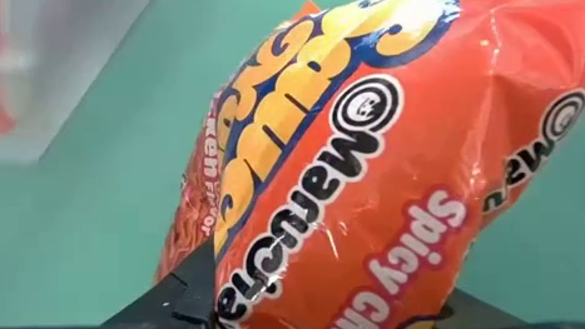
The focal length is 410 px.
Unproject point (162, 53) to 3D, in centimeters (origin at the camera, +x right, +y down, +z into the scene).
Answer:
(-7.5, -6.4, 23.2)

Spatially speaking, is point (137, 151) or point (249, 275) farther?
point (137, 151)

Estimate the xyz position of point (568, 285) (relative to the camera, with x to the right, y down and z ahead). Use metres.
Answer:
(0.074, 0.033, 0.116)

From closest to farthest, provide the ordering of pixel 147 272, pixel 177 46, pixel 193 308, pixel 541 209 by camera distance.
pixel 193 308 → pixel 541 209 → pixel 147 272 → pixel 177 46

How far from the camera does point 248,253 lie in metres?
0.067

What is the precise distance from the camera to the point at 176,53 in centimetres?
22.6

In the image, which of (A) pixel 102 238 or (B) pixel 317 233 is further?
(A) pixel 102 238

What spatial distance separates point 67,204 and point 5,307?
7.4 cm

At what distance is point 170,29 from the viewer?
235 mm

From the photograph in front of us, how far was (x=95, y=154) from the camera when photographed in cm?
23.3

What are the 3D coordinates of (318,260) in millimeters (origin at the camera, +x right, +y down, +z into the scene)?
(4, 14, 62)

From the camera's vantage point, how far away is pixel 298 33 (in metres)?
0.082

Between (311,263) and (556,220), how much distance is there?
0.094 m

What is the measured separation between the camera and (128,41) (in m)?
0.252

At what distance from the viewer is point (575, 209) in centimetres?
12.1

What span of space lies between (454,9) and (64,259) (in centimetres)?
22.8

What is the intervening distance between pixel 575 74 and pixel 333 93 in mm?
33

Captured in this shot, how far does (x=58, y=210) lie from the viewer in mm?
234

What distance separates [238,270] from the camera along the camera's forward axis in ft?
0.220

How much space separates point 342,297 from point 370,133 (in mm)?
25

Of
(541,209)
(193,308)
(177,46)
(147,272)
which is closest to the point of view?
(193,308)

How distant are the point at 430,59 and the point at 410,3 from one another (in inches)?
0.50

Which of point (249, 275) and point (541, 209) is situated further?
point (541, 209)
